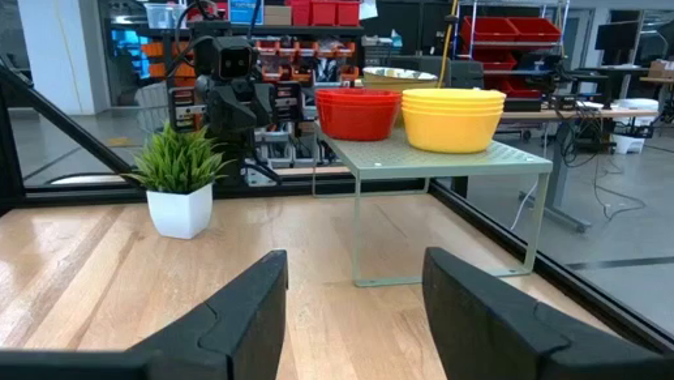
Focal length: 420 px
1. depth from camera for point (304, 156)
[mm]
Point (304, 156) lies at roughly 2526 millimeters from the camera.
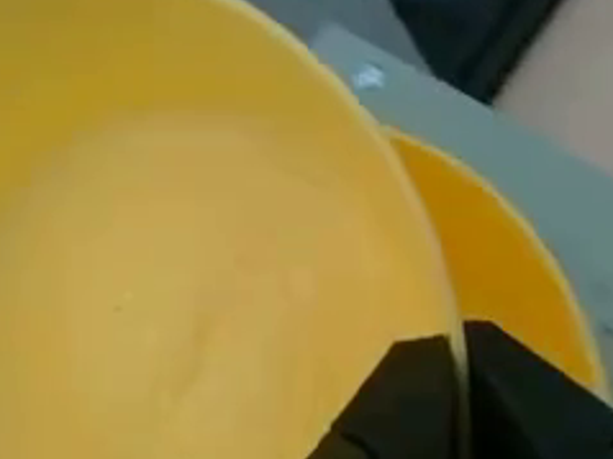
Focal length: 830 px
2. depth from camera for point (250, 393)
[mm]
Point (250, 393) lies at roughly 138 millimeters from the camera.
